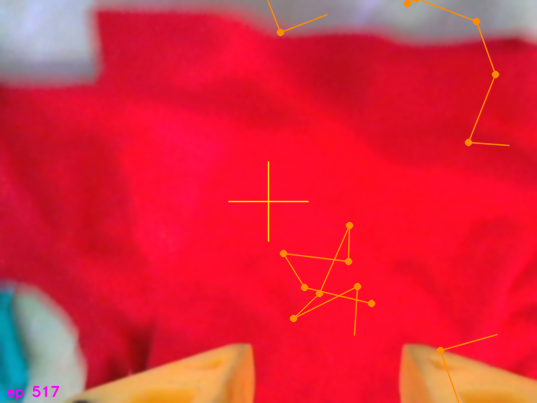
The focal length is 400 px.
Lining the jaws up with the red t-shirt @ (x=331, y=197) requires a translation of 0.2 cm right and 0.4 cm up.
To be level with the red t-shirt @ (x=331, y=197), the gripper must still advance 6.9 cm.
